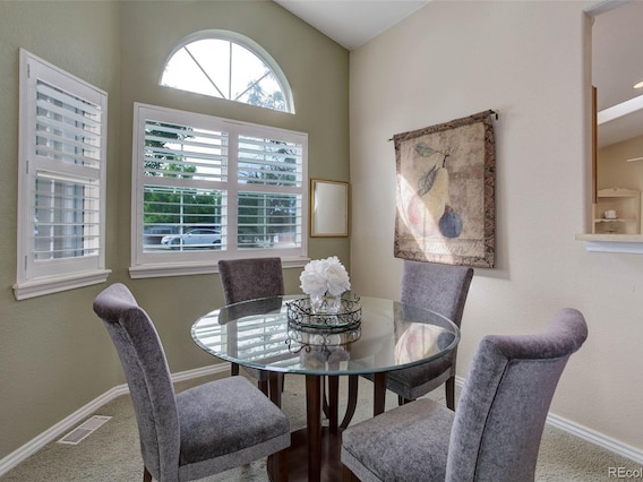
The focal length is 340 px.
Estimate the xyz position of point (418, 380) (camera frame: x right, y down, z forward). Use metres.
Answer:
(0.52, 0.75, 1.83)

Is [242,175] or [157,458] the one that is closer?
[157,458]

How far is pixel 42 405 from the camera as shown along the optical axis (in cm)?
205

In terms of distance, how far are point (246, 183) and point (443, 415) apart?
257 centimetres

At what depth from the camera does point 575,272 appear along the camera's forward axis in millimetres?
2179

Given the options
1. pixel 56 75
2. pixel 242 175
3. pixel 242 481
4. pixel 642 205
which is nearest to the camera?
pixel 242 481

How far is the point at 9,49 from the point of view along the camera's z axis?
1835 millimetres

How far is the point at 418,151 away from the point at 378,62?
119cm

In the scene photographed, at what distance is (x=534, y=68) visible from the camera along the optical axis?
2338 millimetres

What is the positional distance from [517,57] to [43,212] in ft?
10.8

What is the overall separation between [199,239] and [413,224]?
194 centimetres

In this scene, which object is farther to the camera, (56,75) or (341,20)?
(341,20)

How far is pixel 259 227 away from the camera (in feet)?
11.1

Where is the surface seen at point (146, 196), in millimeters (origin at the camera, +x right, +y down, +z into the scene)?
(-1431, -366, 2797)

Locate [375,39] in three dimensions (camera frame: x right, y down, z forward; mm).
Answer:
(570, -2143, 3642)

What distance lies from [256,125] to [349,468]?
2.92m

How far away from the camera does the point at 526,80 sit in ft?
7.81

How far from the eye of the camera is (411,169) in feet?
10.4

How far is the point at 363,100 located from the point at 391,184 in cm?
106

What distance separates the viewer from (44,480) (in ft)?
5.75

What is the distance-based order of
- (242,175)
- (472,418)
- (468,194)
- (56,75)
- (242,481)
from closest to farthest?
(472,418) → (242,481) → (56,75) → (468,194) → (242,175)

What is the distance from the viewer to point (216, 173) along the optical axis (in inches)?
123

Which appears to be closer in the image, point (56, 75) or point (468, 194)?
point (56, 75)
